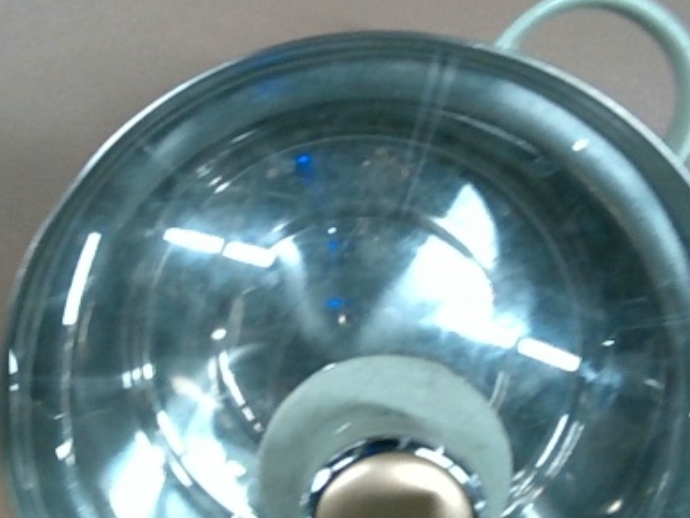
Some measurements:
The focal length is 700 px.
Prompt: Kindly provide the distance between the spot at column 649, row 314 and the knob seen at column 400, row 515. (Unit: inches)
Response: 4.9 in

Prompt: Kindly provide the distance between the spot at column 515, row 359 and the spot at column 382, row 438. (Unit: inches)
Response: 5.8 in

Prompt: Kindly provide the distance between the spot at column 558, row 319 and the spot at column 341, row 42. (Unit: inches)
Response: 5.8 in

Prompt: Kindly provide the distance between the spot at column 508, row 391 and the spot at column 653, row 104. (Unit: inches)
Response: 6.2 in

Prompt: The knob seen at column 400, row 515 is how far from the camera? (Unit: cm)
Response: 15.6 cm

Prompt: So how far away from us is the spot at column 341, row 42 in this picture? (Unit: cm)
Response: 19.9 cm

